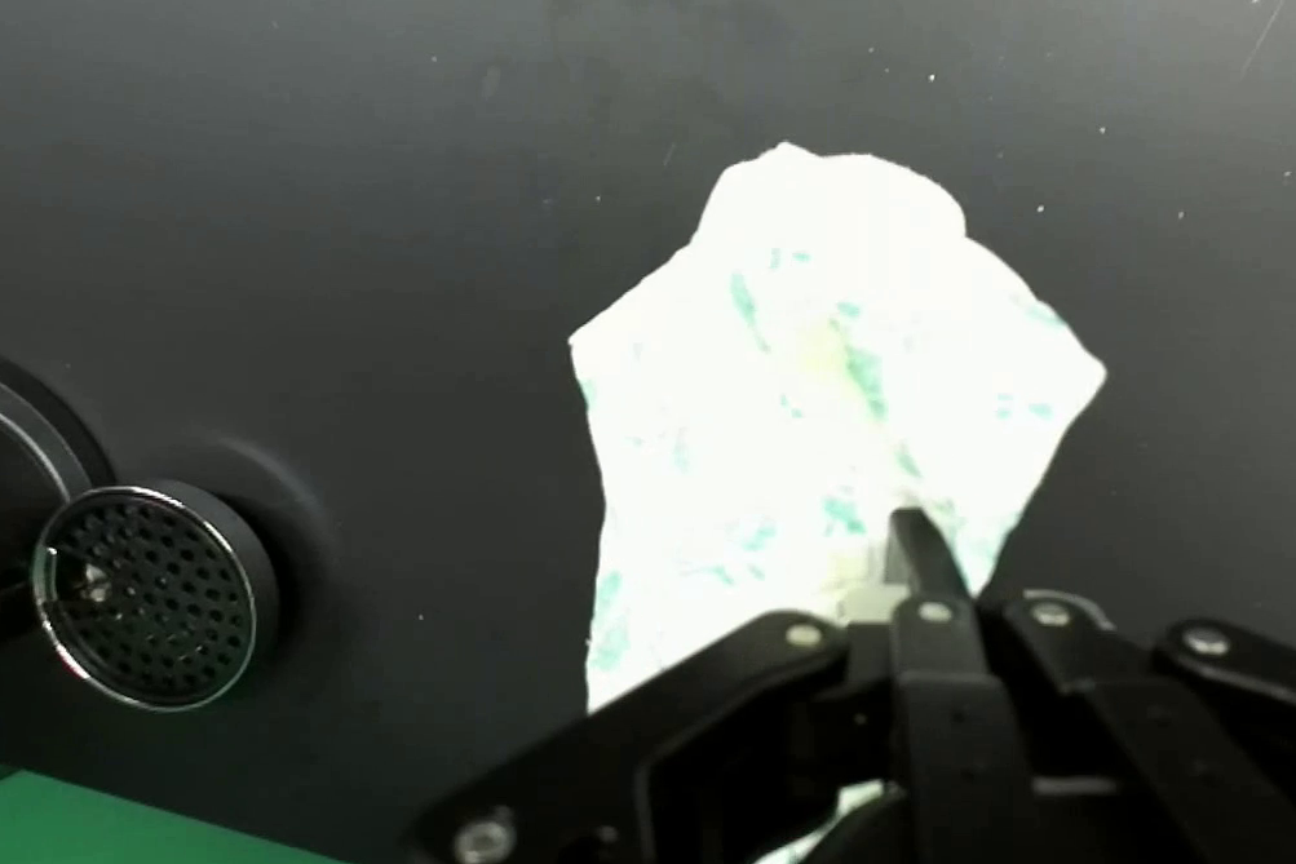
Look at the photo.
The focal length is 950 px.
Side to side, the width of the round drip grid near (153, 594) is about 8.8 centimeters.
